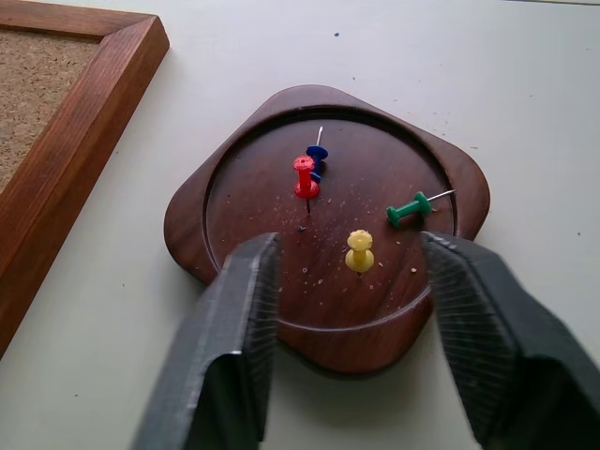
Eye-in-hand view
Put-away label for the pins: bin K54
**Question:** Okay, how far behind the surface at (498,331) does the surface at (163,141) sit (inches)? Use a full sentence.
**Answer:** Subtracting the depth of the surface at (498,331) from that of the surface at (163,141) gives 4.1 inches.

**Question:** Which is farther out, the surface at (41,260) or the surface at (457,365)? Use a full sentence.
**Answer:** Measured from the camera, the farther of the surface at (41,260) and the surface at (457,365) is the surface at (41,260).

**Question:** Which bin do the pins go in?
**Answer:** Bin K54

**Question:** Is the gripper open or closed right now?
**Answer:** The gripper is open.

**Question:** what depth is the red-brown tray at (302,291) at
Measure in inches. Use a full sentence.
**Answer:** Measured from the camera, the red-brown tray at (302,291) is 4.8 inches away.

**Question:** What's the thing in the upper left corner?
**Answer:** It's the corner of a cork board with a wooden frame.

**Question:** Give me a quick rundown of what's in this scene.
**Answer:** A dark wooden dish with rounded corners sits on a white surface, holding red, blue, yellow and green push pins. Part of a wood-framed cork board shows at the upper left. Two dark gripper fingers reach in from the bottom.

